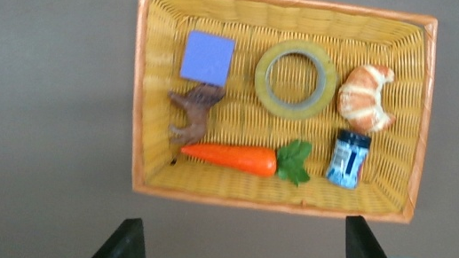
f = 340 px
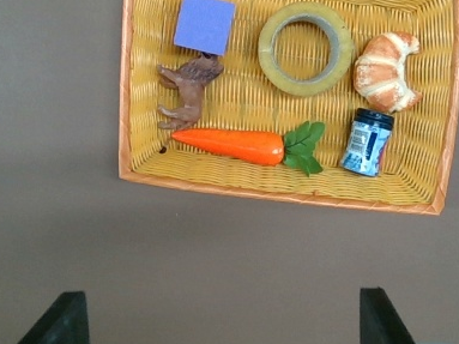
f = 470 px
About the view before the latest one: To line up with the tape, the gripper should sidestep right.
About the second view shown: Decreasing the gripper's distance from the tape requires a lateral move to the right.
